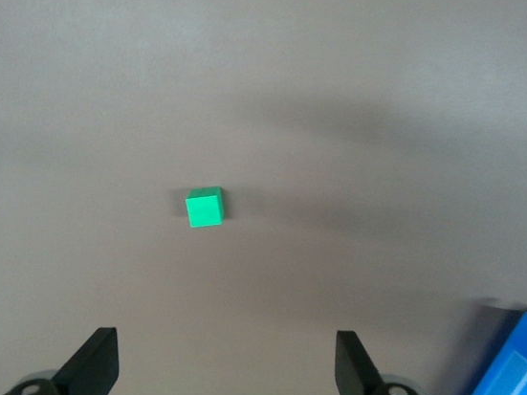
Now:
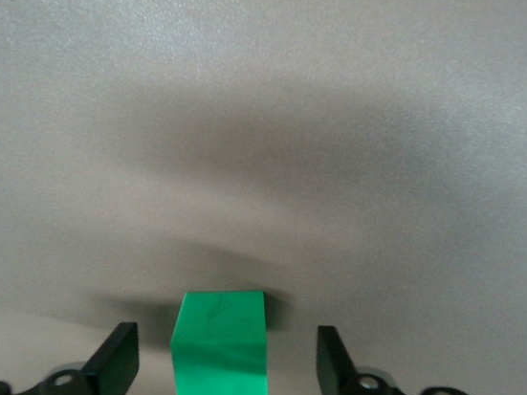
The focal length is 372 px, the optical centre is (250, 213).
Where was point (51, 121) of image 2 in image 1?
[148, 132]
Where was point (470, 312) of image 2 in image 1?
[300, 185]
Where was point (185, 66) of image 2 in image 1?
[189, 110]
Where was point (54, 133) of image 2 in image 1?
[149, 135]
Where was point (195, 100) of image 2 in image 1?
[193, 120]
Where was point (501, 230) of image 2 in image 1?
[303, 153]
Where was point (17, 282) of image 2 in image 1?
[138, 190]
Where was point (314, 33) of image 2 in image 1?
[227, 96]
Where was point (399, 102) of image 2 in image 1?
[258, 113]
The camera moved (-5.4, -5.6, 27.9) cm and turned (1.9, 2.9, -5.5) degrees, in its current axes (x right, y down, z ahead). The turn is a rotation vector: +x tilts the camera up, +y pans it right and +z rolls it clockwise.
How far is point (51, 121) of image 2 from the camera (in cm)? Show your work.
Same point in image 1: (148, 132)
Lens distortion: small
With the camera's turn undone = (148, 132) rotated by (-1.9, -2.9, 5.5) degrees = (136, 133)
Disparity in x = 136 - 51 = 85 px
Pixels from centre = 136 - 250 = -114 px
Depth = (focal length × move right - pixels from centre × move ahead) / disparity = (372 × (-5.4) - (-114) × 27.9) / 85 = (-2008.8 - (-3180.6)) / 85 = 1171.8 / 85 = 13.8 cm
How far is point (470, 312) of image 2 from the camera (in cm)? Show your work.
Same point in image 1: (300, 185)
Lens distortion: small
With the camera's turn undone = (300, 185) rotated by (-1.9, -2.9, 5.5) degrees = (283, 201)
Disparity in x = 283 - 470 = -187 px
Pixels from centre = 283 - 250 = 33 px
Depth = (focal length × move right - pixels from centre × move ahead) / disparity = (372 × (-5.4) - 33 × 27.9) / (-187) = (-2008.8 - 920.7) / (-187) = -2929.5 / (-187) = 15.7 cm
